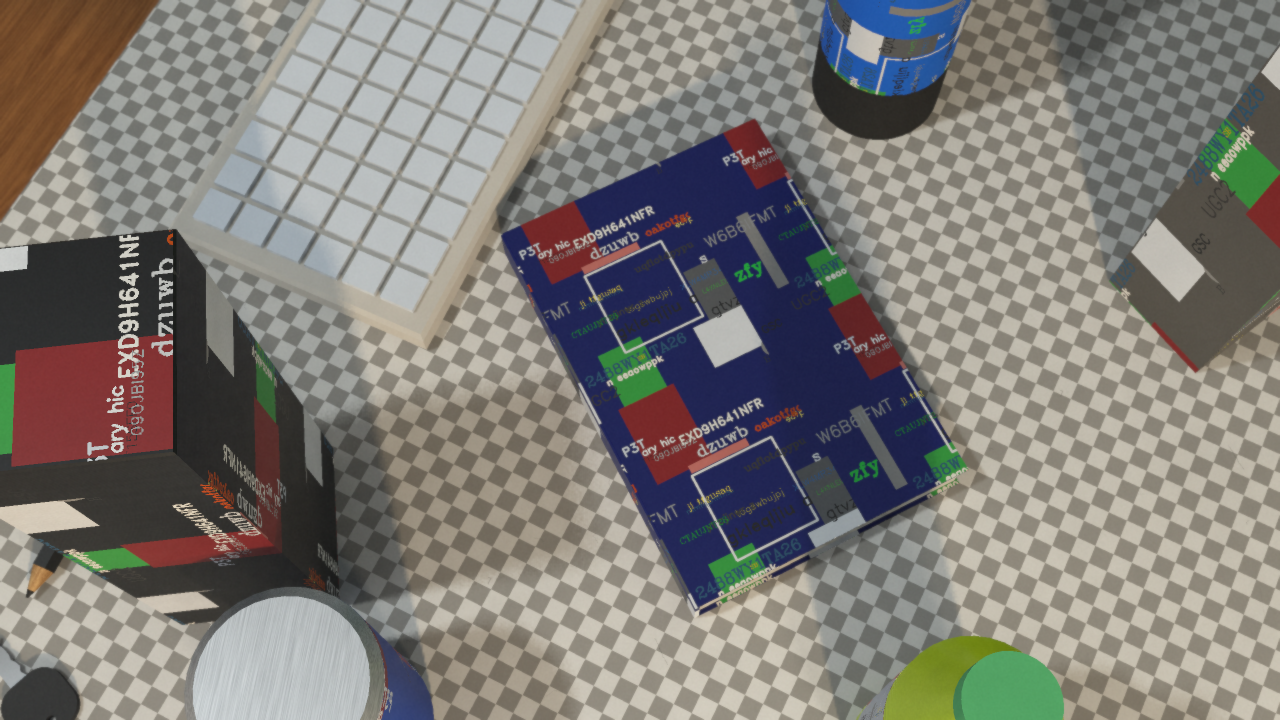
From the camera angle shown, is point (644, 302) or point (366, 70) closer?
point (644, 302)

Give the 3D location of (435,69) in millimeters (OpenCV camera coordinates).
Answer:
(-96, -136, 683)

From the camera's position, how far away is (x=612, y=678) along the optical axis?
1.961 feet

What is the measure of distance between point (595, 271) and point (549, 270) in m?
0.020

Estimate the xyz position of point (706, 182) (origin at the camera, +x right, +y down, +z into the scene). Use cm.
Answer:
(3.0, -7.9, 65.3)

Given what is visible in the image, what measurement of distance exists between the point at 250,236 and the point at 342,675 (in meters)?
0.246

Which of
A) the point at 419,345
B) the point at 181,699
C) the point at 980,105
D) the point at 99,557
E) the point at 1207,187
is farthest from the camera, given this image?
the point at 980,105

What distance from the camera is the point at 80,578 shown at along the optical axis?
0.615 meters

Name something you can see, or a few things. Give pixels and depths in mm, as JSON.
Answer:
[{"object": "book", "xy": [730, 365], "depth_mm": 622}]

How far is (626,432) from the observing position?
2.009ft

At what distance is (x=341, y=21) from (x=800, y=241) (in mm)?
242

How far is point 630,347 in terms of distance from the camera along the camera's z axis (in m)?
0.626

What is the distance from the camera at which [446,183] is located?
25.94 inches

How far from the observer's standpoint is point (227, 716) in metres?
0.475

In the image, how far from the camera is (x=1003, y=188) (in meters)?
0.673

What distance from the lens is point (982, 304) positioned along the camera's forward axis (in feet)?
2.144

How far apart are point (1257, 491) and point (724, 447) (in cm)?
22.9
